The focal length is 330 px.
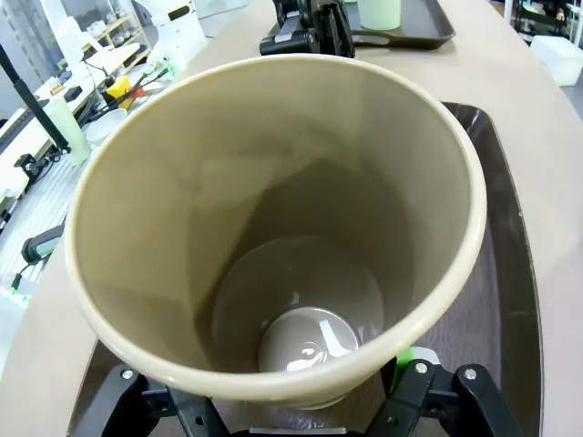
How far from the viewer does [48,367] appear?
21.6cm

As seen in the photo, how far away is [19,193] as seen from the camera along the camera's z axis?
636mm

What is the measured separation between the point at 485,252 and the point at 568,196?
0.378 ft

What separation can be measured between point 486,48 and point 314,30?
1.266 feet

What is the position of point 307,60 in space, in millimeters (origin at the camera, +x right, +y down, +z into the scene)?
(4, -59, 107)

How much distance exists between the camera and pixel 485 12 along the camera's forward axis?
1.610 ft

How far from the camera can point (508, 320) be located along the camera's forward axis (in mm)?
172

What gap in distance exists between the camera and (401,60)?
38.9cm

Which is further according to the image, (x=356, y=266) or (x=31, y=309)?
(x=31, y=309)

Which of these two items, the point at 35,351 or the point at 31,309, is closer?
the point at 35,351

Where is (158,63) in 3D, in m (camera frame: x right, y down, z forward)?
(-0.367, -0.439, 0.761)

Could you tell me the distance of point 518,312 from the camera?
0.17 metres

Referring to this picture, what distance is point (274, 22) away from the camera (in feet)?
1.85

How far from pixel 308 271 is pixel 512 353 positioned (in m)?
0.14

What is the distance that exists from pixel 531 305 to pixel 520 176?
0.14 metres

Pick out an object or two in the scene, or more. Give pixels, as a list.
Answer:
- tan brown cup (273, 228)

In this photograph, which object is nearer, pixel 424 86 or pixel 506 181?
pixel 506 181

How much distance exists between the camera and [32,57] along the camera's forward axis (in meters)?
2.09
